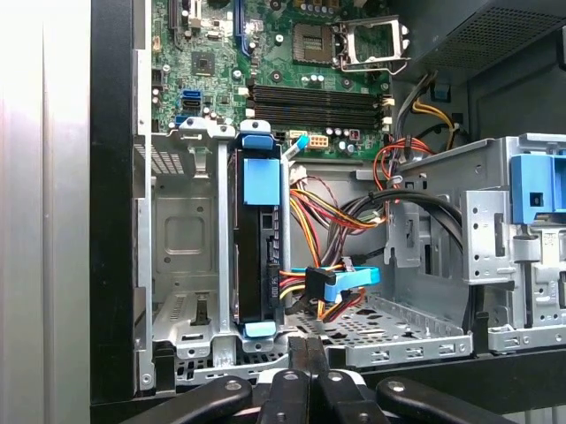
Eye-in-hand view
Q: depth from camera for the metal drive cage at (180, 239)
A: 13.2 inches.
Q: What distance is the disk at (258, 264) from the camera at?
A: 7.9 inches.
Q: Say the depth of pixel (295, 239).
A: 14.1 inches.
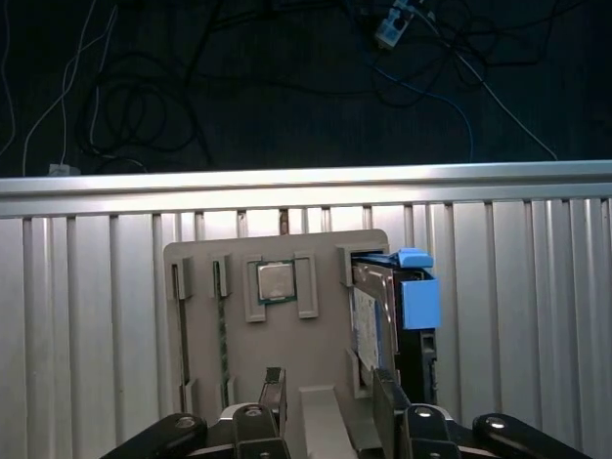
Q: depth from camera for the disk at (418, 306)
A: 8.2 inches.
Q: What distance is pixel (537, 88) from the camera at?
A: 48.5 inches.
Q: Say the depth of the chip at (275, 282).
A: 13.7 inches.
